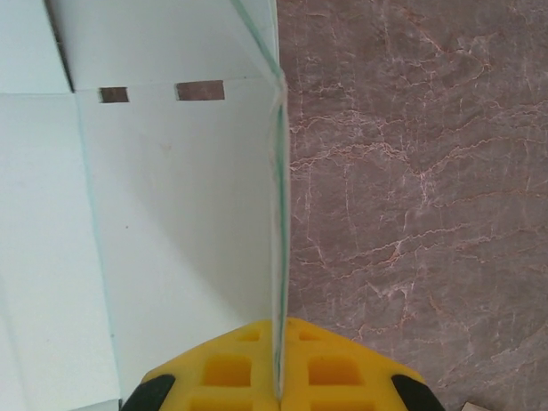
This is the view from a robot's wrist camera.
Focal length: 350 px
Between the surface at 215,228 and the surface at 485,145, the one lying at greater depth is the surface at 485,145.
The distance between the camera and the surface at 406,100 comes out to 19.7cm.
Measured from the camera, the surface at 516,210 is 24.2cm away.
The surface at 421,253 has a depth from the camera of 22.2cm.
